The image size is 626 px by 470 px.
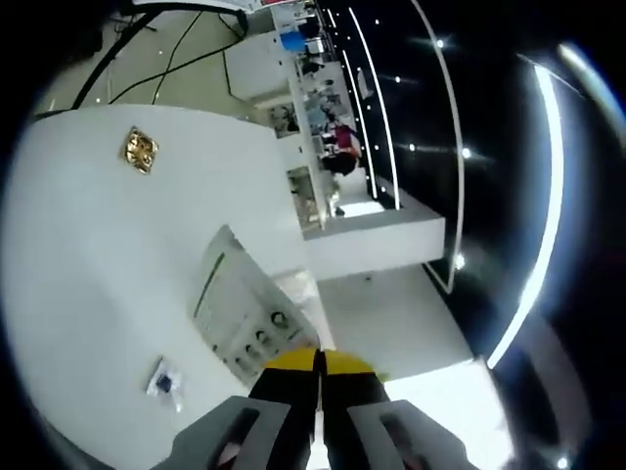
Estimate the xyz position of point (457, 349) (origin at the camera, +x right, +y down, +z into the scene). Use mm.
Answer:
(1905, 1308, 2250)

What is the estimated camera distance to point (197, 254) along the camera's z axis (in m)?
0.303

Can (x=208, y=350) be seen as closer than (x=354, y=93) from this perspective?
Yes

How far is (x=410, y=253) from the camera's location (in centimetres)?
293.4

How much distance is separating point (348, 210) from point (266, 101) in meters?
3.740

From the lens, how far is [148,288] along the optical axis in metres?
0.190

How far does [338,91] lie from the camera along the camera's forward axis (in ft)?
12.873

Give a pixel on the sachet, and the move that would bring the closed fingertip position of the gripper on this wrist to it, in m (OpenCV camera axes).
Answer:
(165, 377), offset (-0.197, 0.104, 0.049)

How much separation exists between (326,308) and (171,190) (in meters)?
3.316

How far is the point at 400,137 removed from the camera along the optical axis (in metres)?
3.691

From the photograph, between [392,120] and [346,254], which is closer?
[346,254]

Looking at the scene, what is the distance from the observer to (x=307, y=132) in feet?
8.574

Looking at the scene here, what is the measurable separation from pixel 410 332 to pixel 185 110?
10.526ft

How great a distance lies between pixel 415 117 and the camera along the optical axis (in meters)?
2.915

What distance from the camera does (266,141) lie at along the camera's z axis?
2.490ft

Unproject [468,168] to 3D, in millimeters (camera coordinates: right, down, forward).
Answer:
(1942, -1158, 2072)

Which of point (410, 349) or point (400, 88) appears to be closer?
point (410, 349)

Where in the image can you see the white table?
(88,256)

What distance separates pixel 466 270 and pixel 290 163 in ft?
9.572
